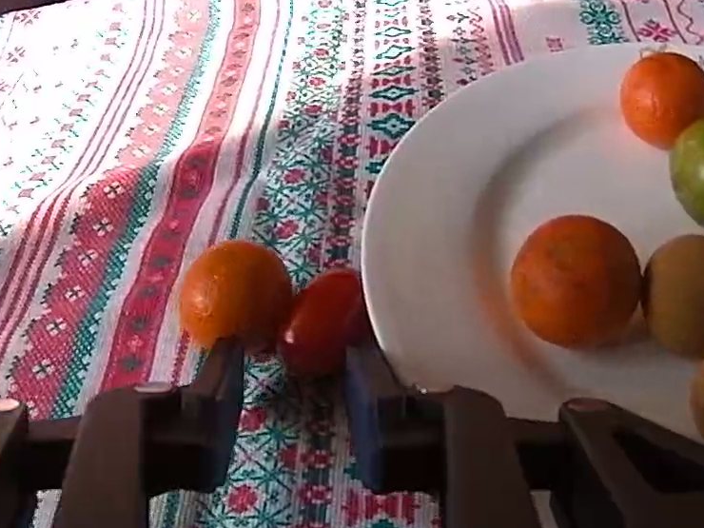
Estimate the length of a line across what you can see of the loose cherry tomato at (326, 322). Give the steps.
Actual size ≈ 2.8 cm
Endpoints: (292, 371), (358, 279)
Size in the image = √((358 − 292)² + (371 − 279)²) = 113 px
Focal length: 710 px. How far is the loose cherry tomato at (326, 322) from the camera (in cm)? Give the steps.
Depth = focal length × actual size / size in the image = 710 × 2.8 / 113 = 17.6 cm
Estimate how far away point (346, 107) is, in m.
0.26
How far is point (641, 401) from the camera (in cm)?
14.3
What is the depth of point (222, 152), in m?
0.25
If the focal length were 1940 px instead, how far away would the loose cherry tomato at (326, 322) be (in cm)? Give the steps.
Depth = focal length × actual size / size in the image = 1940 × 2.8 / 113 = 48.1 cm
